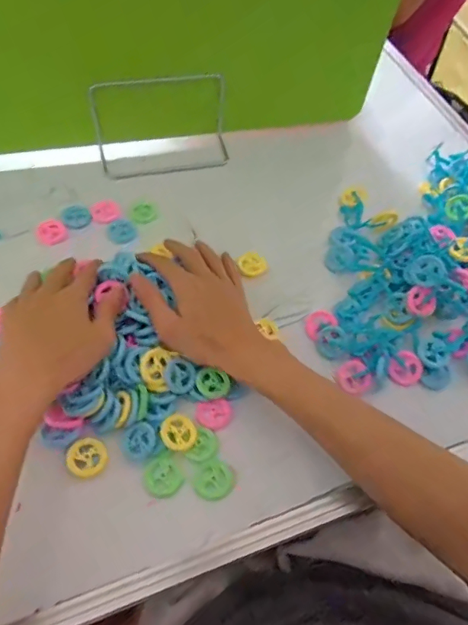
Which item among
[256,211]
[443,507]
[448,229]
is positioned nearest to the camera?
[443,507]

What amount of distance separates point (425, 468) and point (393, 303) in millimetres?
171

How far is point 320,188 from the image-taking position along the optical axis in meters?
0.613

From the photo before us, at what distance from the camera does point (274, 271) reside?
0.643 metres

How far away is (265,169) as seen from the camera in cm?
61.9

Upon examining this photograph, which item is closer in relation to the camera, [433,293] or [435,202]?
[433,293]

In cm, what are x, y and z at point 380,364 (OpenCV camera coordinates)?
(13.4, 4.8, 43.5)

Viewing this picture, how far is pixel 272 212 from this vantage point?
2.066ft

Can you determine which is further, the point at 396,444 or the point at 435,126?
the point at 435,126

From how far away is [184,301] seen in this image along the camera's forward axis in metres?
0.403

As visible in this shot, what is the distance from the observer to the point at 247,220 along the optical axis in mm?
638

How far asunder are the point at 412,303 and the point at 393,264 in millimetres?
56

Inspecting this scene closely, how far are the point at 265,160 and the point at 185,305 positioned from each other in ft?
0.981

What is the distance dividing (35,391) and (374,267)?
1.101ft

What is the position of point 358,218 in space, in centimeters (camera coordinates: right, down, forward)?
(13.9, -10.5, 53.3)

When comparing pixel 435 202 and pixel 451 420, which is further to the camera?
pixel 435 202

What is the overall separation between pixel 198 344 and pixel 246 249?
0.276m

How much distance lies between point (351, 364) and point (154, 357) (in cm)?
17.6

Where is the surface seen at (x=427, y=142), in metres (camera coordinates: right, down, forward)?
(0.289, -0.255, 0.711)

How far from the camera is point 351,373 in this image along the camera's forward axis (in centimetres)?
43.0

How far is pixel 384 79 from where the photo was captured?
748 millimetres

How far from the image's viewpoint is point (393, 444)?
0.359 m

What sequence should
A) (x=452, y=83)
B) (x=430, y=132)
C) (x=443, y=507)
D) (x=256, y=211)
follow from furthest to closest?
(x=452, y=83) → (x=430, y=132) → (x=256, y=211) → (x=443, y=507)
